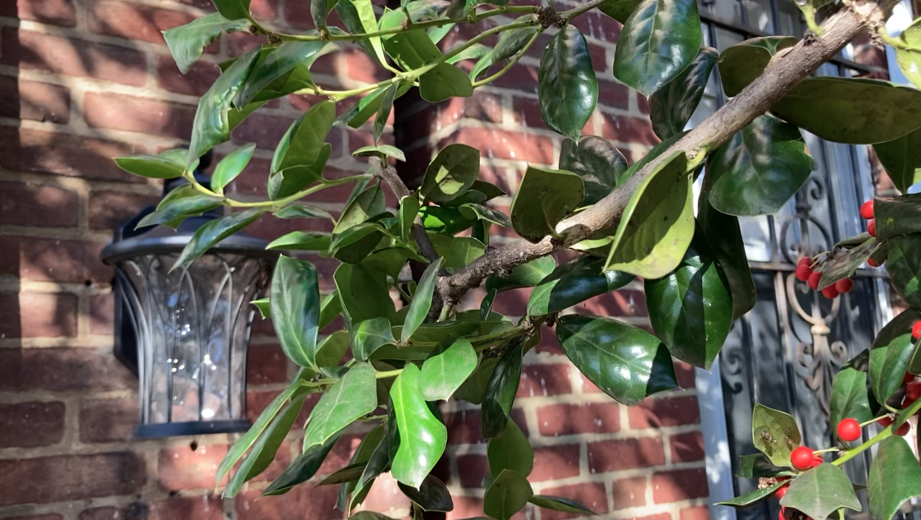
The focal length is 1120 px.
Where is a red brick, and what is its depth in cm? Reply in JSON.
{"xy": [138, 114], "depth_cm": 174.7}
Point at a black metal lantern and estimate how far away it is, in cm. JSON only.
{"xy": [185, 323], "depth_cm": 151.5}
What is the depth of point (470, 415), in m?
1.85
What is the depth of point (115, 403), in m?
1.67
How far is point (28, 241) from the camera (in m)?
1.65
